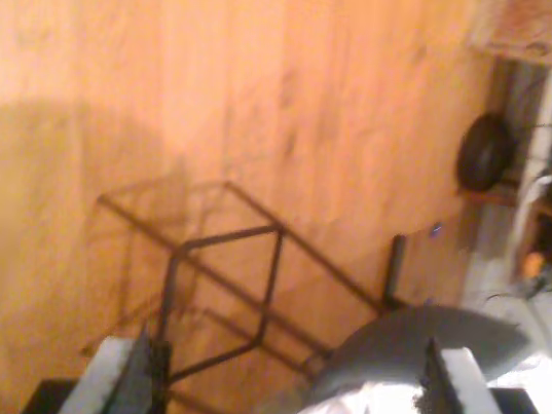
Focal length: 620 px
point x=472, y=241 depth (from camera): 95.1 cm
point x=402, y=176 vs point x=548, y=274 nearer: Point x=402, y=176
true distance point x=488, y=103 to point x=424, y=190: 14.6 cm
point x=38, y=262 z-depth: 37.5 cm
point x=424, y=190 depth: 74.5 cm
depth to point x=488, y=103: 78.1 cm
